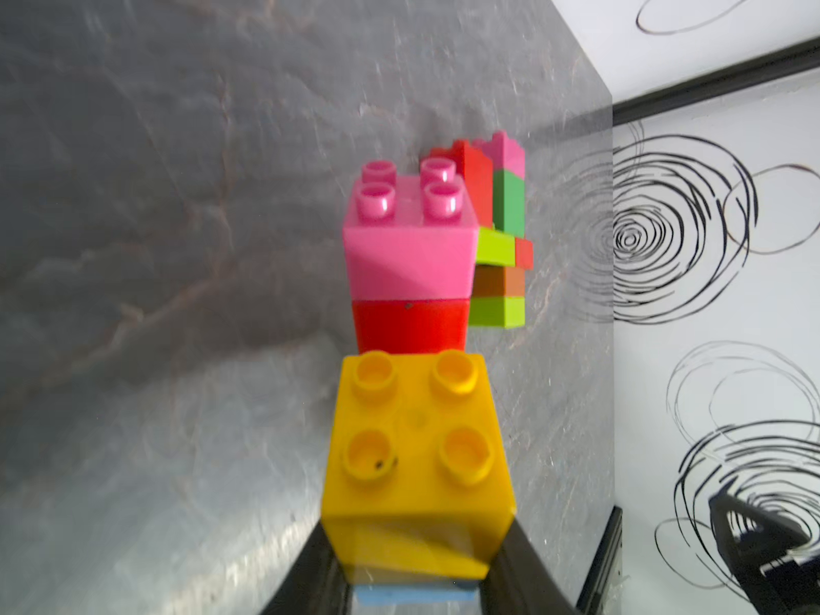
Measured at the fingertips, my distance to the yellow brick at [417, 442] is 3.7 cm.
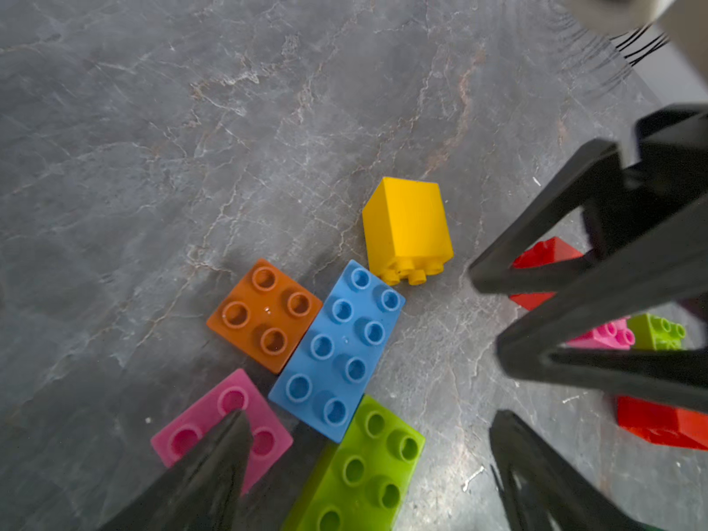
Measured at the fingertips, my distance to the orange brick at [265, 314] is 5.6 cm.
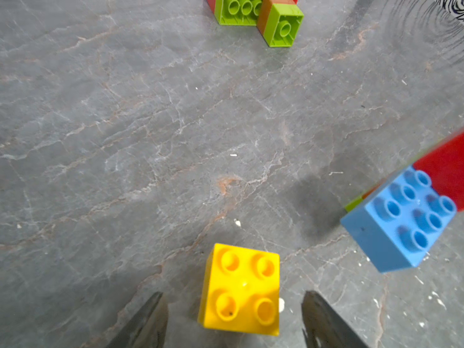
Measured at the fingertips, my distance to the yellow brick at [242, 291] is 1.1 cm.
